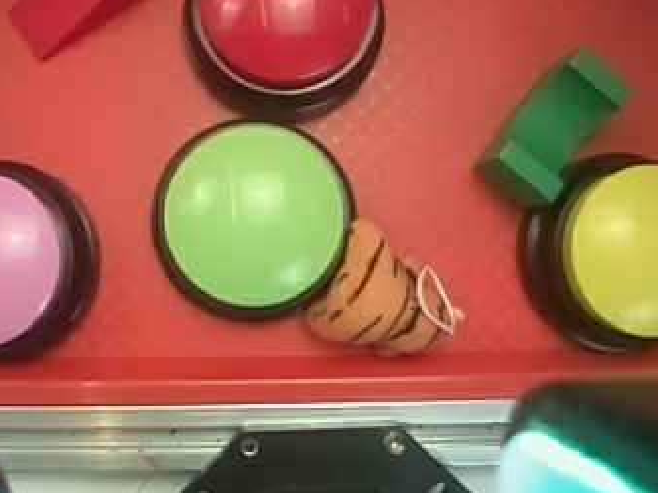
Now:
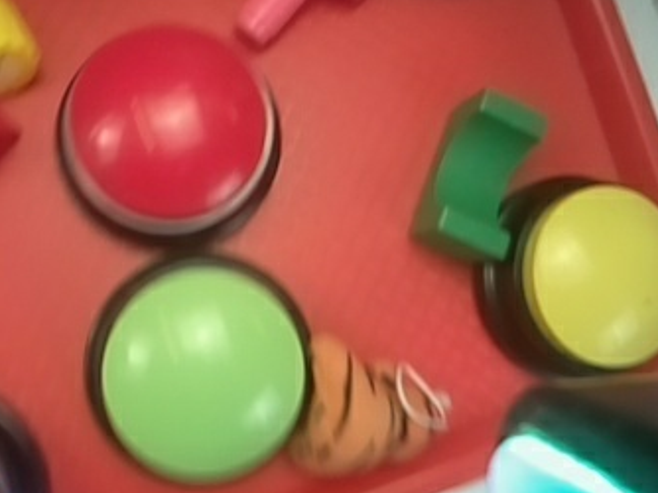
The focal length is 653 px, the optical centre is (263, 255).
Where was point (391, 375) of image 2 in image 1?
[415, 270]
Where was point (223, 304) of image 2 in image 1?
[287, 169]
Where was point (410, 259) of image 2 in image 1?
[467, 189]
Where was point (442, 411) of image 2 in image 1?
[453, 321]
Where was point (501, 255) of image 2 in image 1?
[550, 199]
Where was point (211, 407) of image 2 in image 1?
[250, 246]
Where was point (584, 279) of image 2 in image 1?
[622, 243]
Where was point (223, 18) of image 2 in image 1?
out of view
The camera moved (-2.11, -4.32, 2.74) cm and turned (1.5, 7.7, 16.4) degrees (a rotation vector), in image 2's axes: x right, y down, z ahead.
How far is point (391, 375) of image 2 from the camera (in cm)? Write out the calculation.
Match in image 1: (415, 270)
Lens distortion: small
Without the rotation = (415, 270) rotated by (-1.5, -7.7, -16.4) degrees = (326, 256)
Parallax in y = 256 - 375 = -119 px
Pixels from centre = 256 - 255 = 1 px
Depth = (focal length * move down - pixels from centre * move ahead) / parallax = (653 * (-4.32) - 1 * 2.74) / (-119) = (-2820.96 - 2.74) / (-119) = -2823.7 / (-119) = 23.7 cm
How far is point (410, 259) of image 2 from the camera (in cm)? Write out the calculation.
Match in image 1: (467, 189)
Lens distortion: small
Without the rotation = (467, 189) rotated by (-1.5, -7.7, -16.4) degrees = (351, 167)
Parallax in y = 167 - 259 = -92 px
Pixels from centre = 167 - 255 = -88 px
Depth = (focal length * move down - pixels from centre * move ahead) / parallax = (653 * (-4.32) - (-88) * 2.74) / (-92) = (-2820.96 - (-241.12)) / (-92) = -2579.84 / (-92) = 28.0 cm
